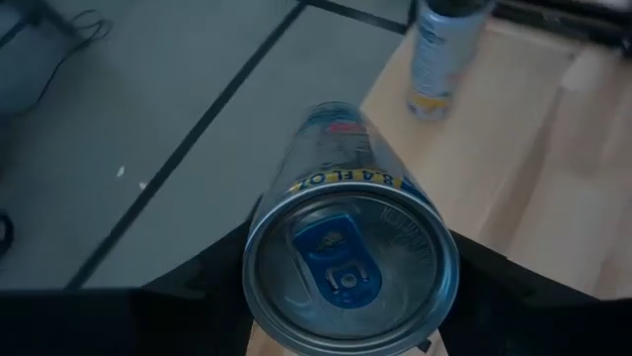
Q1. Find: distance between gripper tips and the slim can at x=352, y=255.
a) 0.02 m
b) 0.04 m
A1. b)

